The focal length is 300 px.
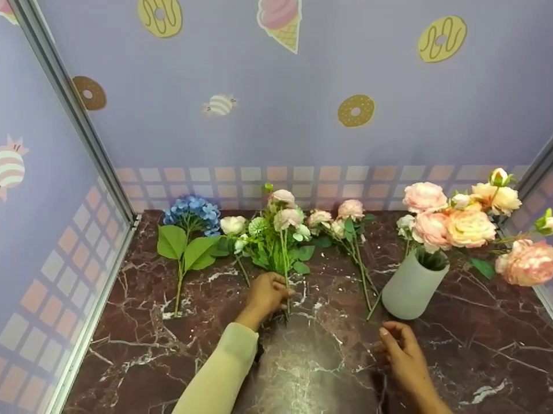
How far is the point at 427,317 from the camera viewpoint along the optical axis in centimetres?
76.8

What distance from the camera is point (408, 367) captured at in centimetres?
54.4

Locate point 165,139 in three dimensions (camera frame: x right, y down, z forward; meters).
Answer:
(-0.311, -0.189, 0.824)

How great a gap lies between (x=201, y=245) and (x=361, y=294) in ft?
1.482

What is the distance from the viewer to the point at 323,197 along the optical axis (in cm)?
97.6

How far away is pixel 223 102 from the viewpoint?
0.747 m

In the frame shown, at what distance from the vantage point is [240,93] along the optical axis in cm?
75.1

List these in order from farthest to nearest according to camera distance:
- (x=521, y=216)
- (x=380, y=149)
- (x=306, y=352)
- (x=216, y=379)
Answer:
(x=521, y=216) → (x=380, y=149) → (x=306, y=352) → (x=216, y=379)

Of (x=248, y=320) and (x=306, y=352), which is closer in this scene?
(x=248, y=320)

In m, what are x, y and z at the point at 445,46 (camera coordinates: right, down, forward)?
(0.351, -0.335, 0.675)

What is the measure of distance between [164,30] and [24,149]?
386 mm

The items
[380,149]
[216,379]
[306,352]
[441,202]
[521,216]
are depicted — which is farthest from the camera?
[521,216]

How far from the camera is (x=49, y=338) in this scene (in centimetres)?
64.9

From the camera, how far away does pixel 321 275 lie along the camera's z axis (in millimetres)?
838

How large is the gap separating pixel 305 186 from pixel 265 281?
371mm

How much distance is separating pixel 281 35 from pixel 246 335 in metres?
0.617

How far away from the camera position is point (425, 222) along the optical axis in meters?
0.577

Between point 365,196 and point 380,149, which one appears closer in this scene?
point 380,149

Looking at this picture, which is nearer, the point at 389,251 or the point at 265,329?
the point at 265,329

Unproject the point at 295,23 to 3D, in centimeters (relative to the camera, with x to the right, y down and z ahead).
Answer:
(3.8, -37.7, 63.4)

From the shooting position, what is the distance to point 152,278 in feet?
2.695

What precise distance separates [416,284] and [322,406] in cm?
31.8

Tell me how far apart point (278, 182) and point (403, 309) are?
467 mm
